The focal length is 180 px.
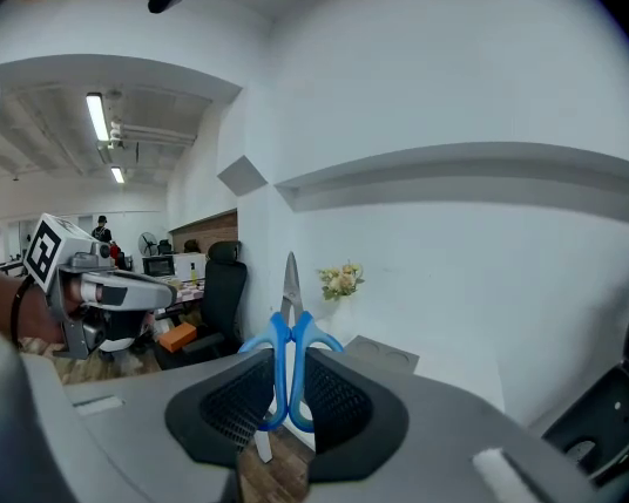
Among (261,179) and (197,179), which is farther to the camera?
(197,179)

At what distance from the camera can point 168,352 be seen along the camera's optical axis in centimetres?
83.4

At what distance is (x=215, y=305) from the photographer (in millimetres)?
1129

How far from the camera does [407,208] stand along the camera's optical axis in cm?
69.5

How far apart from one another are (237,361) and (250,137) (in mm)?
1086

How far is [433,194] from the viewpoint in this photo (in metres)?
0.624

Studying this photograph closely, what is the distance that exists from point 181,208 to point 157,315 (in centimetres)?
281.0

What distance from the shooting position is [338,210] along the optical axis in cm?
90.9

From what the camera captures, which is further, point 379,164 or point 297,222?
point 297,222

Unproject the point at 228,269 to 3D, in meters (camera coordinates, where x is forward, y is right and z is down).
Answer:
(1.173, -0.617, 0.122)

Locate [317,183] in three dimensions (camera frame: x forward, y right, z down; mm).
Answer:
(980, 20, -386)

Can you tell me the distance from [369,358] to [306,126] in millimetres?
1036

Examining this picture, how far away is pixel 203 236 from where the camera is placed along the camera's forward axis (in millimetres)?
2427

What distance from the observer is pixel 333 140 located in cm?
70.7

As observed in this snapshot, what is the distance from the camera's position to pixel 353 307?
876mm

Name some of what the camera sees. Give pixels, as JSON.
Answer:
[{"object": "scissors", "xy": [291, 346]}]

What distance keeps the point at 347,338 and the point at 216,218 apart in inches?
82.43

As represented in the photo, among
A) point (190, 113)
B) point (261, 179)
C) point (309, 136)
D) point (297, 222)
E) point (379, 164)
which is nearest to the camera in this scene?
point (379, 164)
